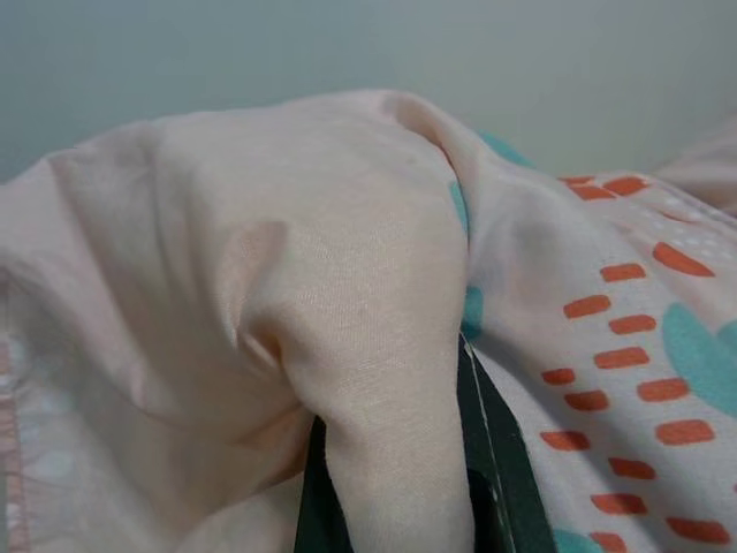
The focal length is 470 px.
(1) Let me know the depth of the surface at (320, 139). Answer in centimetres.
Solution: 11.0
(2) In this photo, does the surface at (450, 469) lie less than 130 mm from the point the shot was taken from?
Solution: Yes
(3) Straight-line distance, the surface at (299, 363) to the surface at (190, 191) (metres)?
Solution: 0.050
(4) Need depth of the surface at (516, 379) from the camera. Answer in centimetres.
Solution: 9.6
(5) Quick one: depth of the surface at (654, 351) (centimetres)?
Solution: 8.5
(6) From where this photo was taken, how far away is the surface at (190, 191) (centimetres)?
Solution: 9.6
